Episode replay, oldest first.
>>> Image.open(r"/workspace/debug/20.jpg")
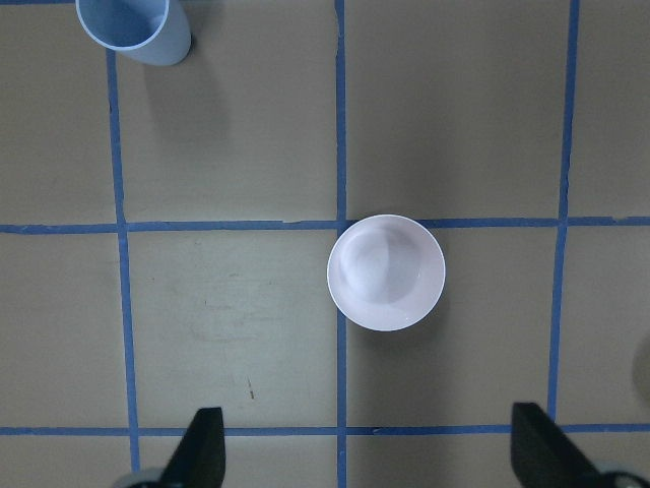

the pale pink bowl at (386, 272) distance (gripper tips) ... 36 centimetres.
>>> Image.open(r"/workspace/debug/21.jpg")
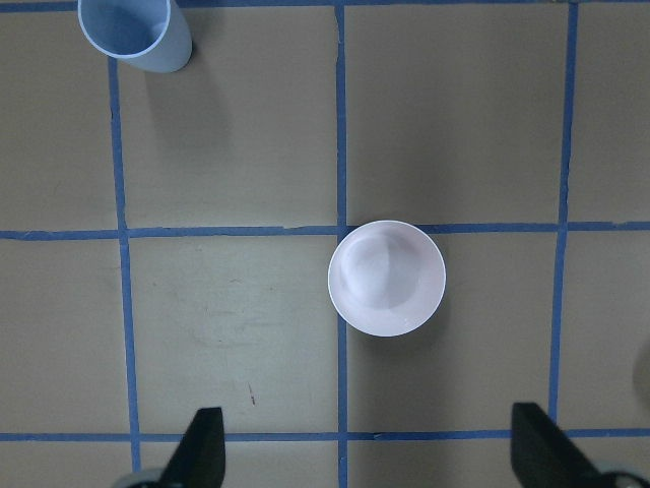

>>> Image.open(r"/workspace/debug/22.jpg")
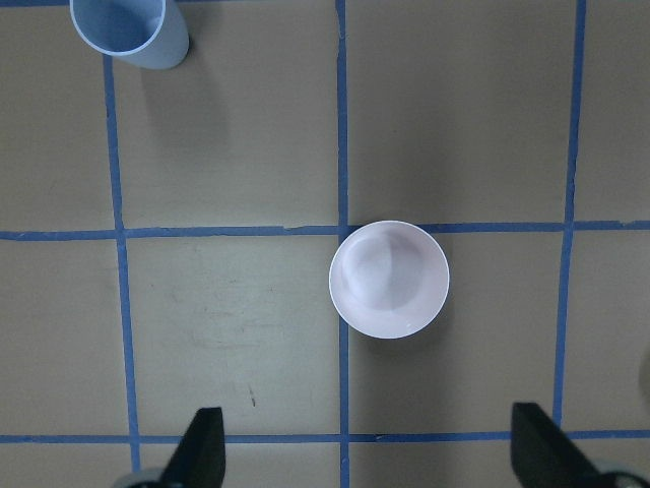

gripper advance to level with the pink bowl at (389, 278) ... 35 centimetres.
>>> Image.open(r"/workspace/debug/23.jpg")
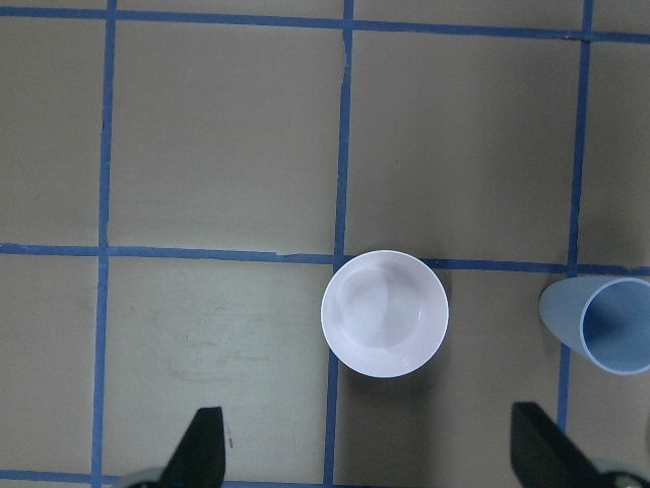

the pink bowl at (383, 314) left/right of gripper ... Right.
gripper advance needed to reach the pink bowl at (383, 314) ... 32 centimetres.
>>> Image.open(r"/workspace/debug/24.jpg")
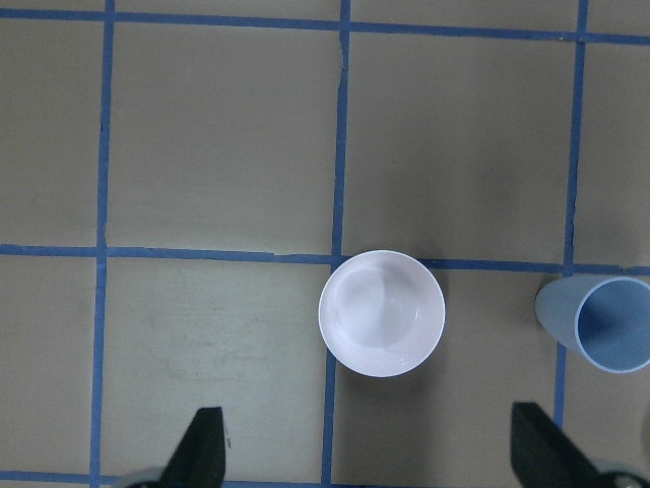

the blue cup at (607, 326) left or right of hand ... Right.
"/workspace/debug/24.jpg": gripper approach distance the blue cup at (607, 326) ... 28 centimetres.
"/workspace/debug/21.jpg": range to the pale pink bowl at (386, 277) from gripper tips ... 36 centimetres.
